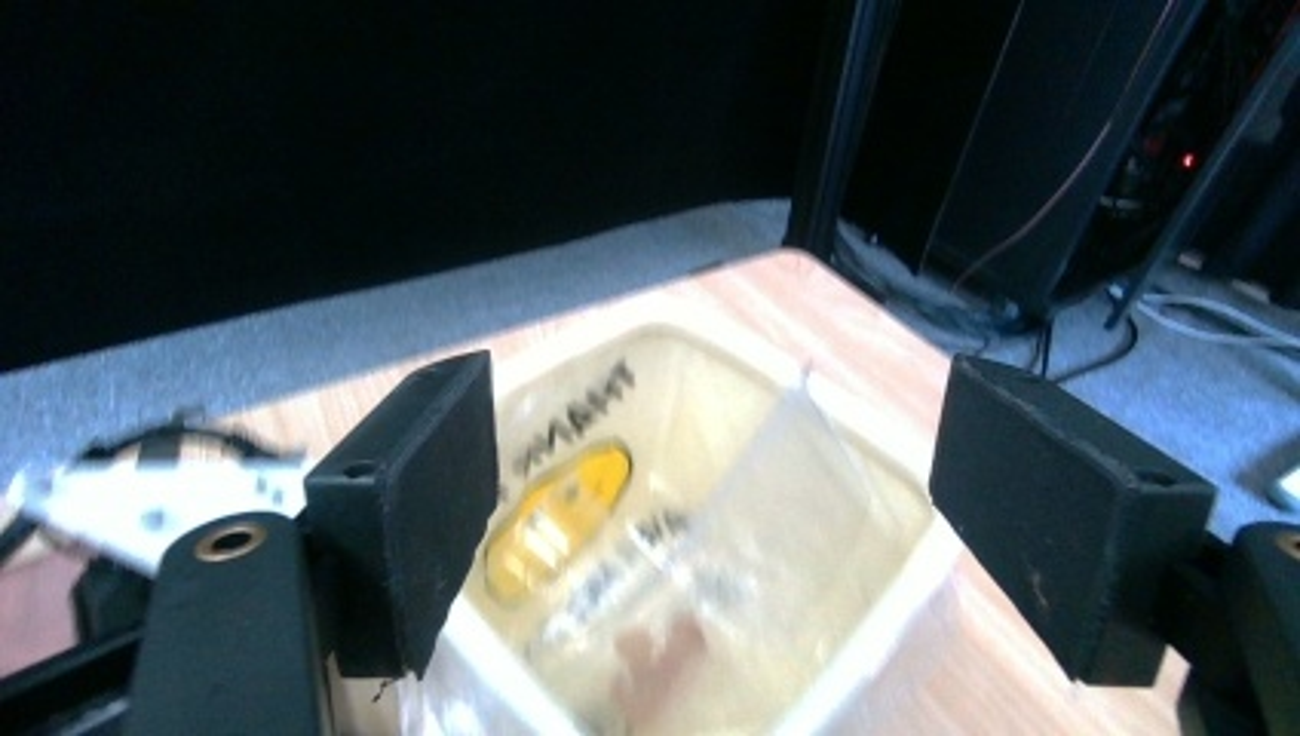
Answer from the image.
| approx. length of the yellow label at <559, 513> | 9 cm |
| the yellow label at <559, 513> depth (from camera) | 31 cm |
